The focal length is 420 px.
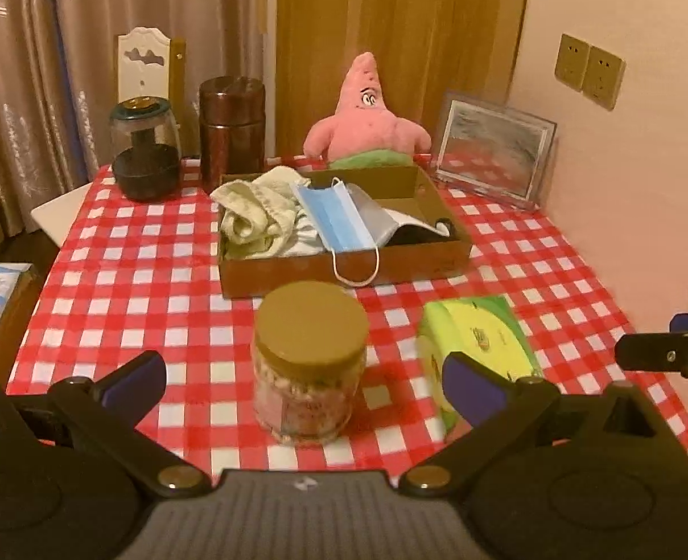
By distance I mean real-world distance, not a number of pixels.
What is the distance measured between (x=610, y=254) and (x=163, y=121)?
0.753 meters

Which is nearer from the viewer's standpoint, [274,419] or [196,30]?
[274,419]

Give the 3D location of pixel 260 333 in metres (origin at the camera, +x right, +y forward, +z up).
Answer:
(-0.064, 0.322, -0.042)

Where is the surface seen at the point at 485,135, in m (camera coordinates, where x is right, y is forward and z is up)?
(0.263, 0.714, 0.257)

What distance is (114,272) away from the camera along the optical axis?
0.526 m

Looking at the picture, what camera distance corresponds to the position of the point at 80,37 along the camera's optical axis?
3.827 ft

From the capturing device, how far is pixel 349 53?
2.306 ft

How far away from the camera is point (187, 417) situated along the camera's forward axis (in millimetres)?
393

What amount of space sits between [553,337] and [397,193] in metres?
0.361

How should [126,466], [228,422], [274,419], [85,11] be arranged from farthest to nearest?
[85,11]
[228,422]
[274,419]
[126,466]

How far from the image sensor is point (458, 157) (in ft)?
2.459

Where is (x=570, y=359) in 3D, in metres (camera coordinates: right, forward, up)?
(0.295, 0.489, -0.106)

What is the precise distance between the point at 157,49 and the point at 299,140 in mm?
603

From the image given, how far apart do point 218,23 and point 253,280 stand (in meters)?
1.224

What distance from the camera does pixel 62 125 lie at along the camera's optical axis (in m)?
1.345

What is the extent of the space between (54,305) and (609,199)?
32.91 inches

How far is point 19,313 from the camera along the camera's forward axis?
2.746 feet

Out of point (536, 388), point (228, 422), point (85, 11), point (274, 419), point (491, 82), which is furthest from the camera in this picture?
point (85, 11)

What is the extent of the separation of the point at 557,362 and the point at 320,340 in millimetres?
339

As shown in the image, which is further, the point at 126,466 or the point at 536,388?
the point at 536,388

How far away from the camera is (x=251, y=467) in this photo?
36.5 cm

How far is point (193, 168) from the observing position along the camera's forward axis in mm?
753

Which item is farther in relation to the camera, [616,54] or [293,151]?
[293,151]
